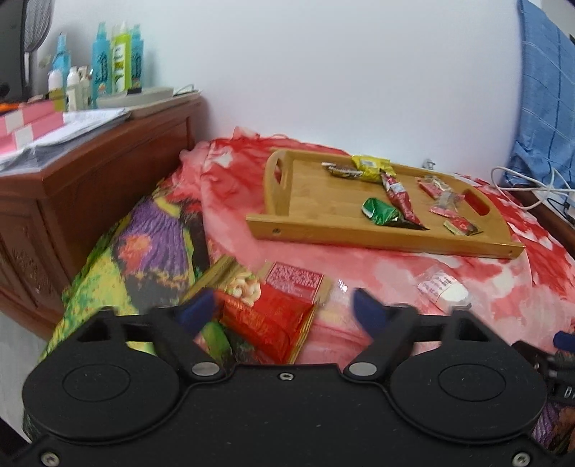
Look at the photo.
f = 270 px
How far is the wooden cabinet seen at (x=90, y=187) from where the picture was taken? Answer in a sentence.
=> Along the camera's viewing axis, the wooden cabinet seen at (x=90, y=187) is 26 cm out.
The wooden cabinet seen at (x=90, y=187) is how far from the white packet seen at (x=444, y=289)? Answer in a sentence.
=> The actual distance between the white packet seen at (x=444, y=289) and the wooden cabinet seen at (x=90, y=187) is close to 40 cm.
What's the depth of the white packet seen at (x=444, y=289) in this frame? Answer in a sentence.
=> The estimated depth of the white packet seen at (x=444, y=289) from the camera is 22 cm.
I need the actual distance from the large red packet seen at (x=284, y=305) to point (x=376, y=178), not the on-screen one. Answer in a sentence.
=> Taking depth into account, the large red packet seen at (x=284, y=305) and point (x=376, y=178) are 31 cm apart.
